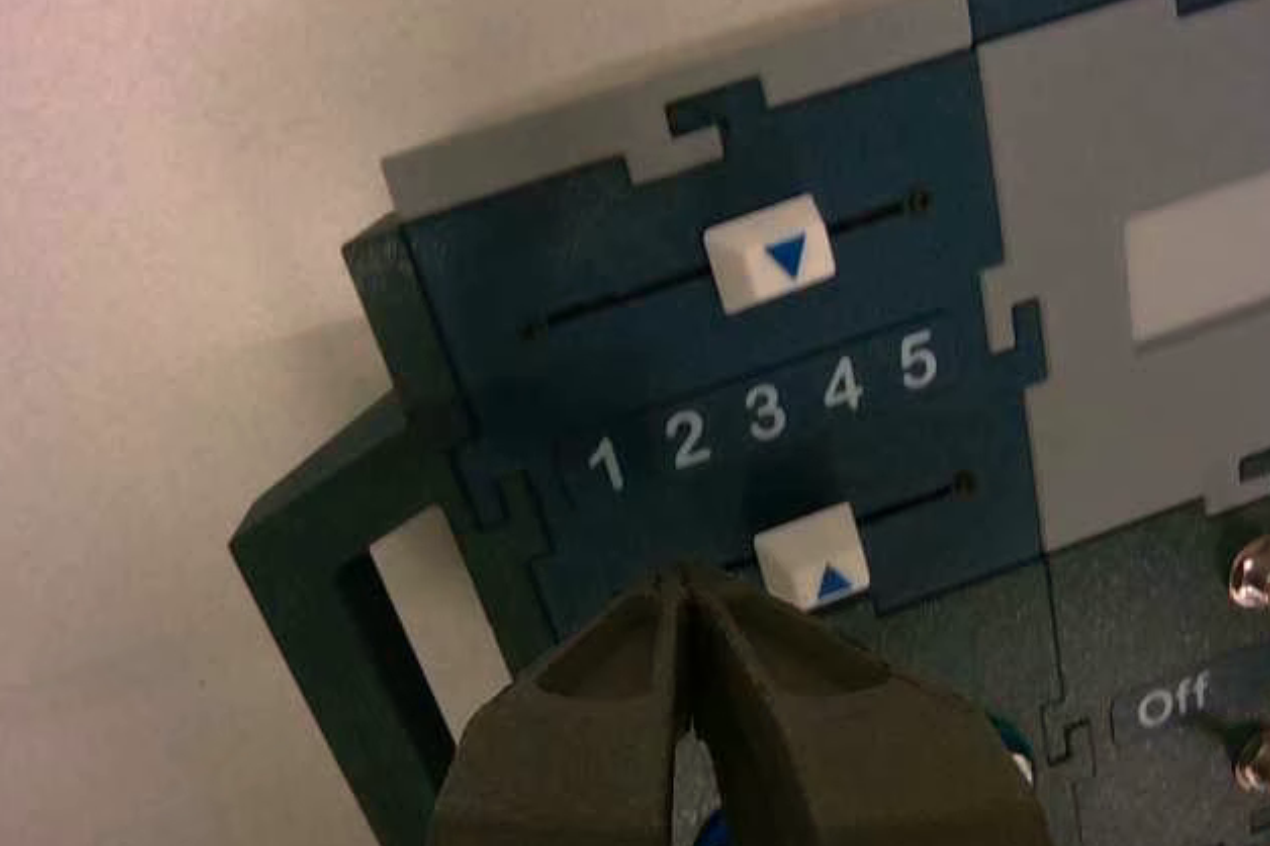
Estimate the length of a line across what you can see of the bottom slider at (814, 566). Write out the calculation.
Actual size: about 1.6 cm
Edges: (798, 519), (827, 603)
Size in the image = sqrt((827 - 798)^2 + (603 - 519)^2) = 89 px
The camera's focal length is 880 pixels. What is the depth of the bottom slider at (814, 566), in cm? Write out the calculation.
Distance = focal length * actual size / size in the image = 880 * 1.6 / 89 = 15.8 cm
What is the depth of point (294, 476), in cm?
16.3
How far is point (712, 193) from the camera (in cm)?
14.5
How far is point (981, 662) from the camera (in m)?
0.185
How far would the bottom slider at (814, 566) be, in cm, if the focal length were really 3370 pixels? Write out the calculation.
Distance = focal length * actual size / size in the image = 3370 * 1.6 / 89 = 60.6 cm
